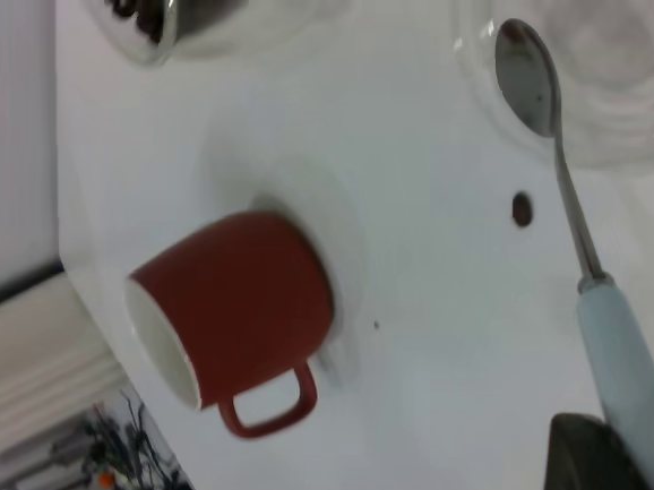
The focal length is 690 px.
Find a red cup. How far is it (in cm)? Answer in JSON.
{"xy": [230, 308], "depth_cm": 34.0}
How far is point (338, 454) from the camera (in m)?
0.477
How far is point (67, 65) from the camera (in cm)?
57.3
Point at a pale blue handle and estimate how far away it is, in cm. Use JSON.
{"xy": [637, 407], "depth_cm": 11.6}
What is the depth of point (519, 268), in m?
0.258
